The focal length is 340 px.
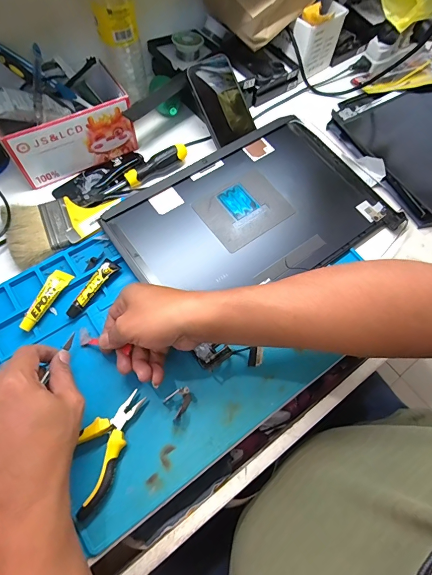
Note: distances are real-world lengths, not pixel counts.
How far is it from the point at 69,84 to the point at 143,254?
0.273 metres

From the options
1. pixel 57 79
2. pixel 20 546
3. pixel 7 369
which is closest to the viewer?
pixel 20 546

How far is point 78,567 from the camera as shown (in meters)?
0.282

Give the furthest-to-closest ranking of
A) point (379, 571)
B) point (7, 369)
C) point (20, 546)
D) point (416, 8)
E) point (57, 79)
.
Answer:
point (57, 79) → point (416, 8) → point (7, 369) → point (20, 546) → point (379, 571)

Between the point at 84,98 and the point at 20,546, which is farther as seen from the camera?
the point at 84,98

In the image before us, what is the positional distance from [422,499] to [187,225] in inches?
15.02

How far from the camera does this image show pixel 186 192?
49.7cm

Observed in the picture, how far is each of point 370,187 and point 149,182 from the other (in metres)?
0.338

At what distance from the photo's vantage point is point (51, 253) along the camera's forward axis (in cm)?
45.4

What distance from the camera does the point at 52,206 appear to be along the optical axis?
473 millimetres

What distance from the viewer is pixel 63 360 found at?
1.208 feet

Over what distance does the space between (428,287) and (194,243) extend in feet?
0.932

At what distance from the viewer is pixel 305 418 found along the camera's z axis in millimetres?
408

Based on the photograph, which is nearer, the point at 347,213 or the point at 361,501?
the point at 361,501

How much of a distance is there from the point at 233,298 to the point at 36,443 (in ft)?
0.671

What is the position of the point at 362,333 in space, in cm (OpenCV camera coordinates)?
(12.9, 4.0, 30.1)

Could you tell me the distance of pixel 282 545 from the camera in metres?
0.294

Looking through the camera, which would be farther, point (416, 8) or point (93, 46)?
point (93, 46)

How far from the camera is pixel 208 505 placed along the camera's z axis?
1.193 ft

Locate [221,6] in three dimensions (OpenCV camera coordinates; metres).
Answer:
(0.009, -0.454, 0.555)

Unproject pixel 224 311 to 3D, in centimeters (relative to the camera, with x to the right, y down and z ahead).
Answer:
(0.8, 2.2, 31.6)

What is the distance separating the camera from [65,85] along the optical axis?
491 millimetres

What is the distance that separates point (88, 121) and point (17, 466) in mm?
423
